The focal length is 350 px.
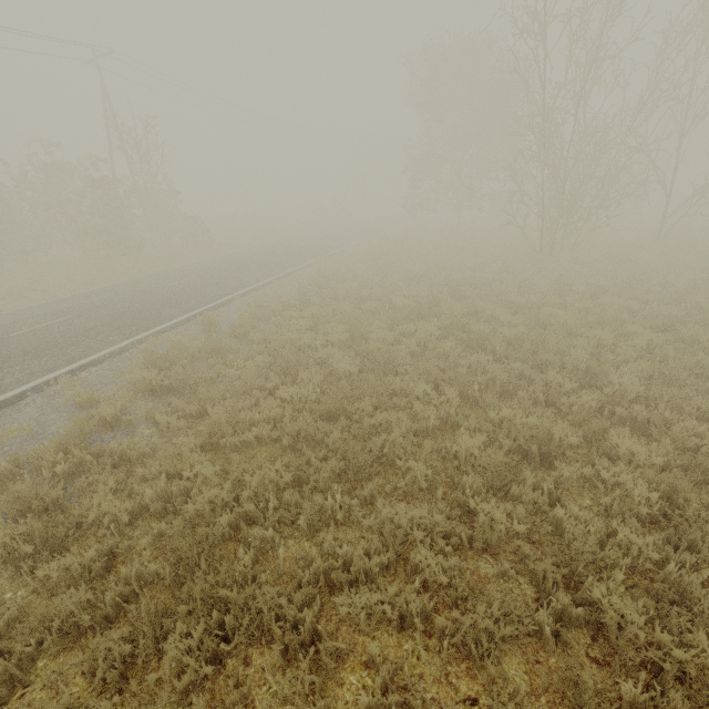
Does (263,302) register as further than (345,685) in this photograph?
Yes

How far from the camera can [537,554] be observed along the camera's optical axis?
12.4 ft

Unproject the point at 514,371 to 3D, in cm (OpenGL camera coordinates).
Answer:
(310, -33, -687)

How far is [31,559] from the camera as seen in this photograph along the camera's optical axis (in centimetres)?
395

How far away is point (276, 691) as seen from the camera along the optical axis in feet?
9.83

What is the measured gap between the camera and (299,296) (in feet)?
40.0

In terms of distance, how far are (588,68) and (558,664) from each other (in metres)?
21.9

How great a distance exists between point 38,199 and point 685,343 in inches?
1222

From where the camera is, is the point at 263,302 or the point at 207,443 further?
the point at 263,302

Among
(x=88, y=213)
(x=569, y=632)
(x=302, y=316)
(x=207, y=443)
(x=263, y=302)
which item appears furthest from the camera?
(x=88, y=213)

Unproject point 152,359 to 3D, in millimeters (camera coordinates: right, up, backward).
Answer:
(-4411, -109, -7734)

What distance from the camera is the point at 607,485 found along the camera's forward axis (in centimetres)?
437

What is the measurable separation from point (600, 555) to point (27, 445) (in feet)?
26.9

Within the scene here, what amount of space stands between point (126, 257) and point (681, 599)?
1050 inches

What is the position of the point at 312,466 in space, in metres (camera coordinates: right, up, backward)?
(-0.60, -1.62, -5.11)

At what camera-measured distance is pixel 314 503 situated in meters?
4.19

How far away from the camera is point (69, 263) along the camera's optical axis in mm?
21875

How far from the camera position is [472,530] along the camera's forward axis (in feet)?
13.3

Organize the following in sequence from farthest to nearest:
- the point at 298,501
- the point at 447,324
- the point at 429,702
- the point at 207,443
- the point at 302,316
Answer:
the point at 302,316 → the point at 447,324 → the point at 207,443 → the point at 298,501 → the point at 429,702

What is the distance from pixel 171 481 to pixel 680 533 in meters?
6.40

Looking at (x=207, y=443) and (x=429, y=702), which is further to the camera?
(x=207, y=443)

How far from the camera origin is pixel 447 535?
4.20 m

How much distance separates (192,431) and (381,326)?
18.6 ft
